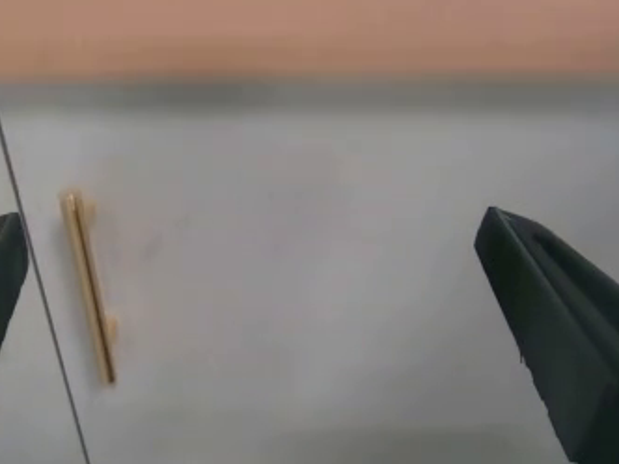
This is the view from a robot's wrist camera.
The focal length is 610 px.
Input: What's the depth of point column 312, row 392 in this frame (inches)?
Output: approx. 16.9 in
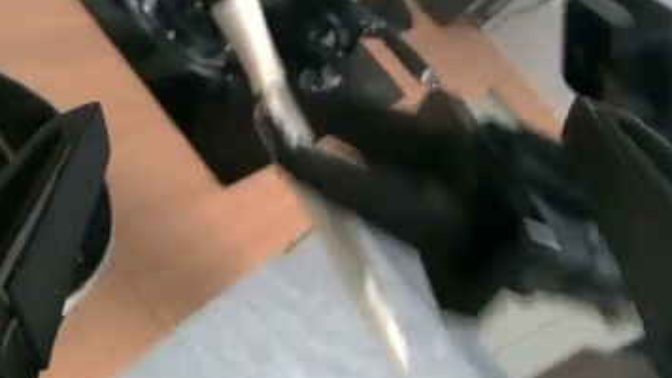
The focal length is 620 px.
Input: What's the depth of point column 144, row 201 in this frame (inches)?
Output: approx. 23.2 in
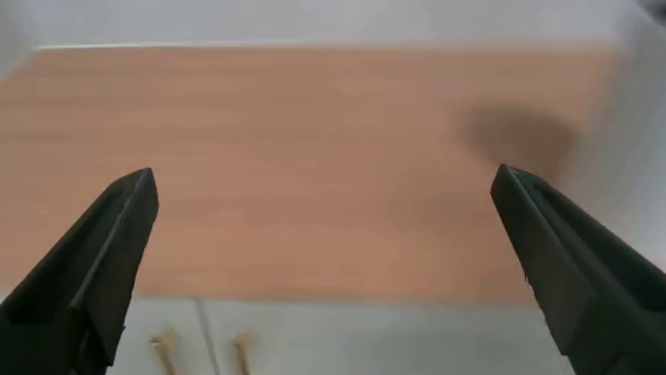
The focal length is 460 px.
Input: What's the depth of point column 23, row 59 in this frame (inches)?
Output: approx. 31.5 in
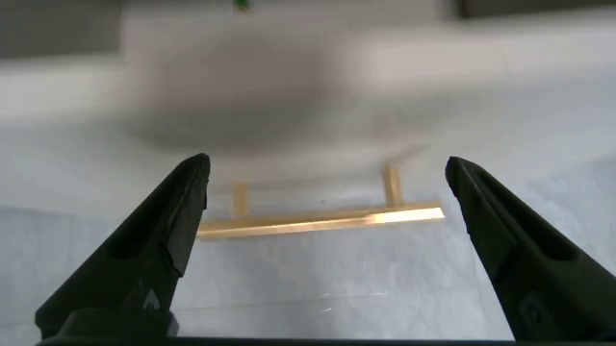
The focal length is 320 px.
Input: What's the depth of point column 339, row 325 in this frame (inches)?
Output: approx. 24.1 in
